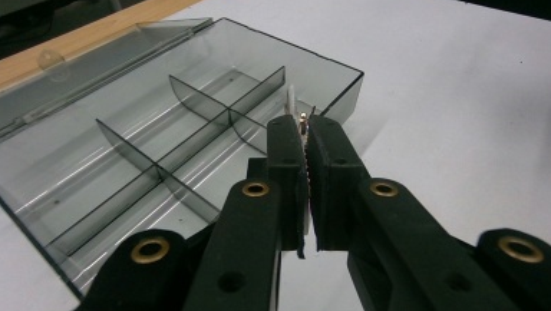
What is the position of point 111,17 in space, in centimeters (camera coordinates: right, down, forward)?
(-20.0, -16.8, 37.7)

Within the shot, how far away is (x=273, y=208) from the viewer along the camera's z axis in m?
0.069

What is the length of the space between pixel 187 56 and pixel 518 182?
0.240 metres

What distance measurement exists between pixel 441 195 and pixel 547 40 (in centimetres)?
24.3

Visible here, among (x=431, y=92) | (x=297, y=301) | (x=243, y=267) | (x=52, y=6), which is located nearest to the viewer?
(x=243, y=267)

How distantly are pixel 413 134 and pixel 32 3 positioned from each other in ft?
5.860

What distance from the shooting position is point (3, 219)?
0.178m

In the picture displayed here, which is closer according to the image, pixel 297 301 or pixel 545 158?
pixel 297 301

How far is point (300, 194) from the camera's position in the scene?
0.082m

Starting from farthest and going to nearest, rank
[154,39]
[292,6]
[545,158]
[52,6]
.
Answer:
[52,6]
[292,6]
[154,39]
[545,158]

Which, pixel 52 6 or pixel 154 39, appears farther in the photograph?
pixel 52 6

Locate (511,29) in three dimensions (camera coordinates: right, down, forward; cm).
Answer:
(24.3, -13.0, 31.6)

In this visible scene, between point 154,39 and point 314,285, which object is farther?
point 154,39

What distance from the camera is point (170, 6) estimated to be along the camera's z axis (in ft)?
1.293

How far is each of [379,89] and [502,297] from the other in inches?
8.97

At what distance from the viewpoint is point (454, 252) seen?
5.5cm

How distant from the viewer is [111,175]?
19.6 cm

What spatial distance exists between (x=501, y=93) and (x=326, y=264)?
20.9 centimetres

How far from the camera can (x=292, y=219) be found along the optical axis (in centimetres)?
8.2

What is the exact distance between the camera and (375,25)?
32.5 cm

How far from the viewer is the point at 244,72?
0.263 metres

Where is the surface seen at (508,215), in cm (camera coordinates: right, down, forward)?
(13.4, 3.5, 17.6)

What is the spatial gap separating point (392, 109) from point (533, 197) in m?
0.104
